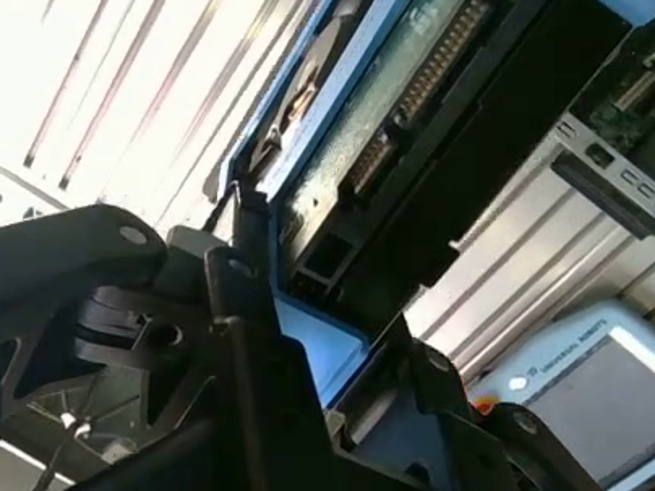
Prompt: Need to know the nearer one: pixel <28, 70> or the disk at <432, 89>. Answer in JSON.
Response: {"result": "disk at <432, 89>"}

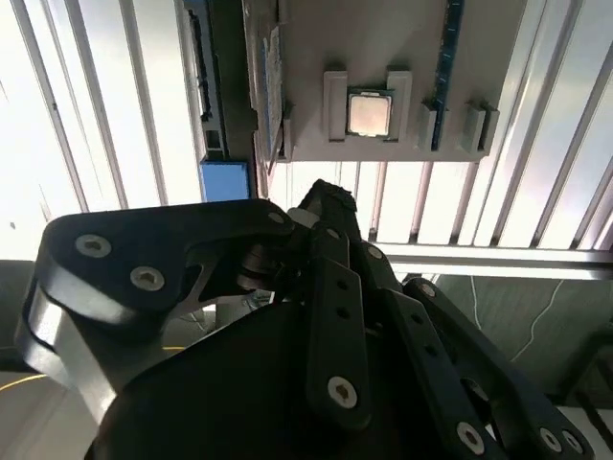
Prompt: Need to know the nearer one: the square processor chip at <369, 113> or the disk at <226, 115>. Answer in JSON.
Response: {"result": "disk"}

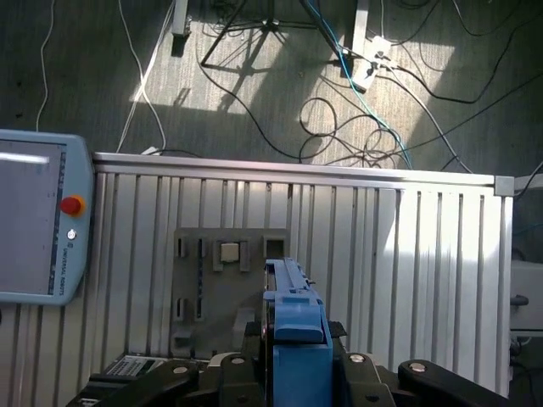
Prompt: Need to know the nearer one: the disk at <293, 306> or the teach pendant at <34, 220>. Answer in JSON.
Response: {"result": "disk"}

